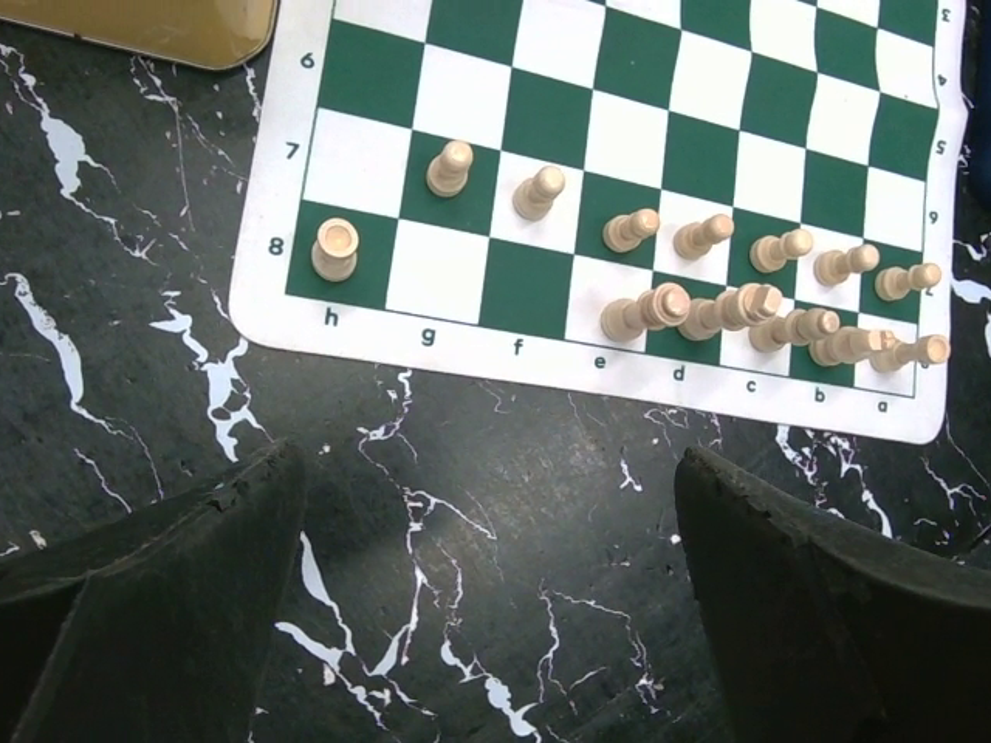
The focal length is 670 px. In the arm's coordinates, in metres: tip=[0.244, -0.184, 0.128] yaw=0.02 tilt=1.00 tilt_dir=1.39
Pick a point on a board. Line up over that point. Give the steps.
Board: pixel (768, 112)
Spot straight below the gripper: (406, 449)
Gap right in the image ~ 0.167 m
Gap up in the image ~ 0.156 m
Image right, in the arm's axes = (cos(yaw), sin(yaw)) = (cos(0.02), sin(0.02)) = (1.000, 0.020)
Image up, in the arm's axes = (-sin(yaw), cos(yaw)) = (-0.020, 1.000)
Move = gap right * image right + gap up * image up = 0.167 * (1.000, 0.020) + 0.156 * (-0.020, 1.000) = (0.164, 0.159) m
Target = tip + move = (0.244, -0.184) + (0.164, 0.159) = (0.408, -0.025) m
Distance to move = sqrt(0.164**2 + 0.159**2) = 0.228 m
Lined up to begin with (within 0.02 m)? 0.228 >= 0.02, so no
